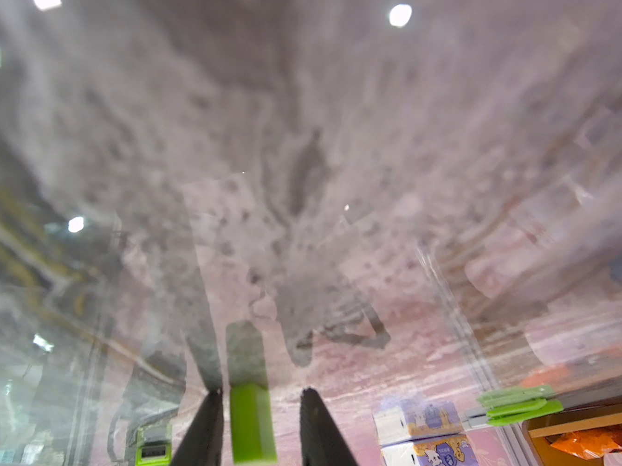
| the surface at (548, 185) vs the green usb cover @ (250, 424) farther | The green usb cover @ (250, 424) |
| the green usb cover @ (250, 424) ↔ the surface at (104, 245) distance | 7.0 cm |
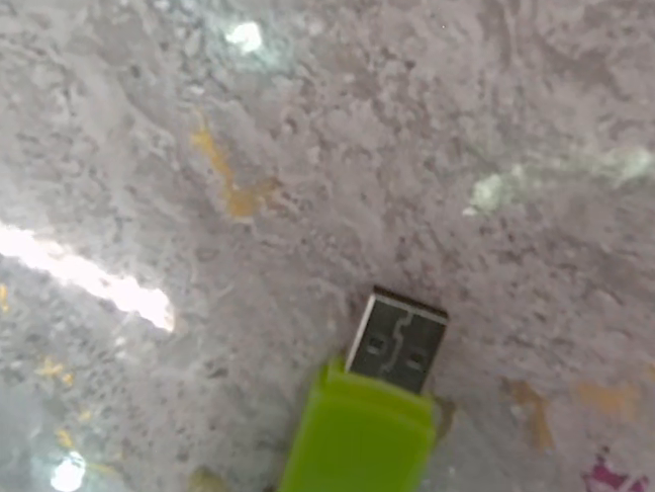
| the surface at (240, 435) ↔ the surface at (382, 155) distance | 4.6 cm |
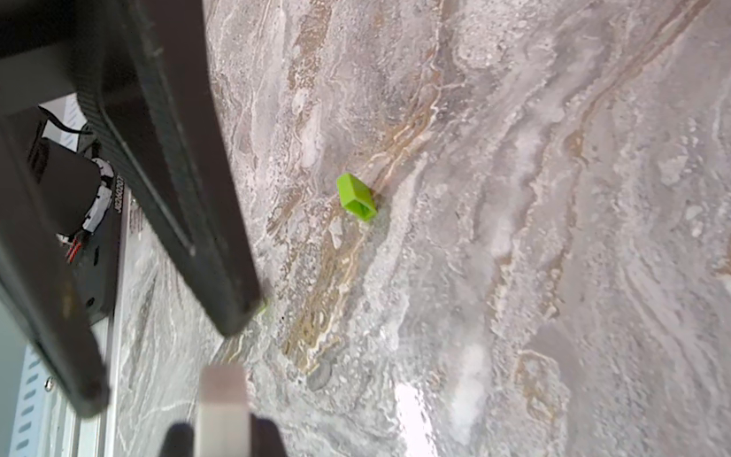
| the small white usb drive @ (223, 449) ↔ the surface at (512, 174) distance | 20.8 cm |
